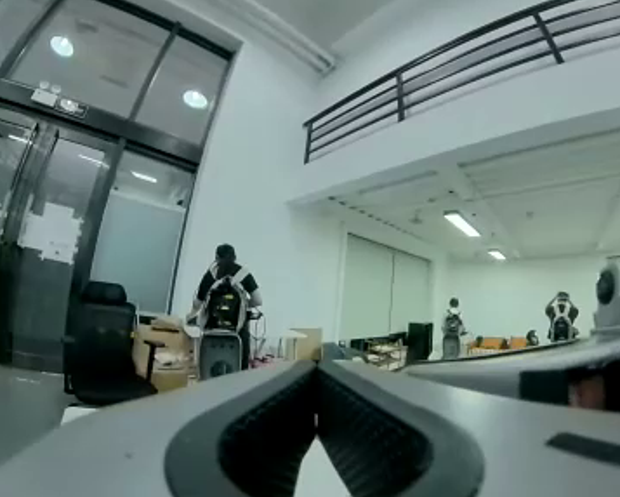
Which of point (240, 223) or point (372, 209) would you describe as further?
point (372, 209)

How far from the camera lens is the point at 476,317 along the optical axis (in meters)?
5.386

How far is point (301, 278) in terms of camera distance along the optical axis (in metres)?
3.505

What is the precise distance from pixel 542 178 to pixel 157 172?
4.374 metres

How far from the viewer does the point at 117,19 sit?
7.233ft

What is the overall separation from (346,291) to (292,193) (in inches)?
69.98

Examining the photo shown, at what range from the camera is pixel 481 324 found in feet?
17.313

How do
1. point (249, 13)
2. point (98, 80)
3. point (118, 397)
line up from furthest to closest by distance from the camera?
point (249, 13)
point (98, 80)
point (118, 397)

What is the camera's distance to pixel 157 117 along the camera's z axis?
104.07 inches

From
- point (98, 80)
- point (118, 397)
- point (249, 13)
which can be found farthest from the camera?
point (249, 13)

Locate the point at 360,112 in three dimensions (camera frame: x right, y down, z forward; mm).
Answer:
(616, -1675, 2940)

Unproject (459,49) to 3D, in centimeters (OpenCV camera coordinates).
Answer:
(146.9, -194.7, 195.5)

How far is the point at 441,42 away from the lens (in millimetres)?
2136

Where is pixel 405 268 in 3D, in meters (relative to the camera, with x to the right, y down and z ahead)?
(1.987, 0.430, 5.268)

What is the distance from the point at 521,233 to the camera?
401.4 cm

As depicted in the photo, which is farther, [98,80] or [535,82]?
[98,80]

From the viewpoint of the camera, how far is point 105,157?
2.289 metres

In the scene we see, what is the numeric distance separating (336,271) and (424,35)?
333.8 cm

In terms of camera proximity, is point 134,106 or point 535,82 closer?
point 535,82

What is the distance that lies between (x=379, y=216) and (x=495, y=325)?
3.842 meters

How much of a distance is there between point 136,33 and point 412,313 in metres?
6.776

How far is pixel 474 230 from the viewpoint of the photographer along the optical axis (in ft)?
10.678

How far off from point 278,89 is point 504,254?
5.443 metres
